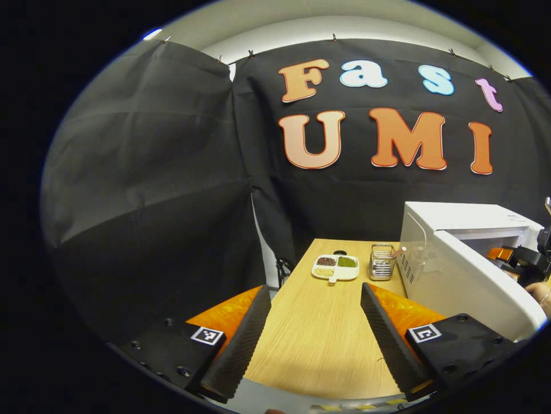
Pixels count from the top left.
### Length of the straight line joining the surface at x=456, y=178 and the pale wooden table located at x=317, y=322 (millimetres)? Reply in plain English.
The 3D distance between the surface at x=456, y=178 and the pale wooden table located at x=317, y=322 comes to 891 mm.

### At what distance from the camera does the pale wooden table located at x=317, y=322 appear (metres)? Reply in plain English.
In camera coordinates, the pale wooden table located at x=317, y=322 has a depth of 0.359 m.

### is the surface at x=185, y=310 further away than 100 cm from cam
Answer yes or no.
No.

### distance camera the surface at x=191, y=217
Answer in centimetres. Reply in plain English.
From the lens, the surface at x=191, y=217 is about 70.5 cm away.

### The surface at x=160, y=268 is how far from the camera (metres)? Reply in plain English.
The surface at x=160, y=268 has a depth from the camera of 0.542 m.

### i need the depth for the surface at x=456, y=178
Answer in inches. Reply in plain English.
Relative to the camera, the surface at x=456, y=178 sits at a depth of 20.9 in.

